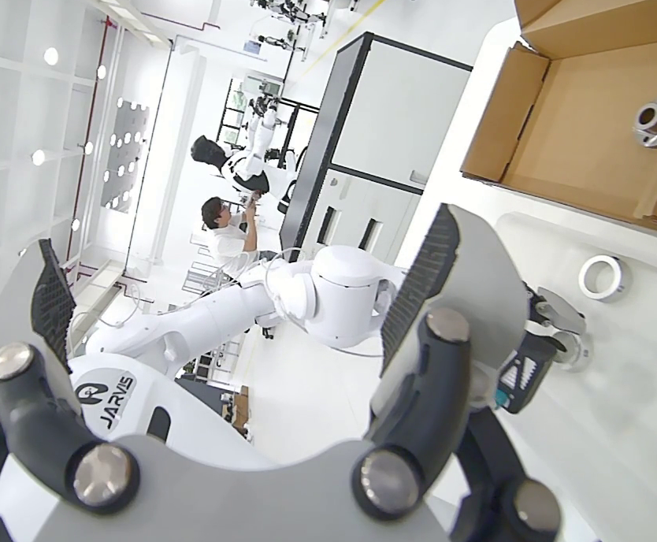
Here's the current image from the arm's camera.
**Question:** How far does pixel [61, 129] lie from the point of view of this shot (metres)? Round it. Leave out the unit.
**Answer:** 4.47

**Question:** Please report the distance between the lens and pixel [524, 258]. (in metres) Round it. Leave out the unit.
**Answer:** 0.59

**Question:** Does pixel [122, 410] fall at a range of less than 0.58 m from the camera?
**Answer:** Yes

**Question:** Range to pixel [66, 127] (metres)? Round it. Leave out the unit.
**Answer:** 4.60

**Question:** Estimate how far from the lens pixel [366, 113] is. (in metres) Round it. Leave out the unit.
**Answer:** 1.06

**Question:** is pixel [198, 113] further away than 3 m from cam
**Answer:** Yes

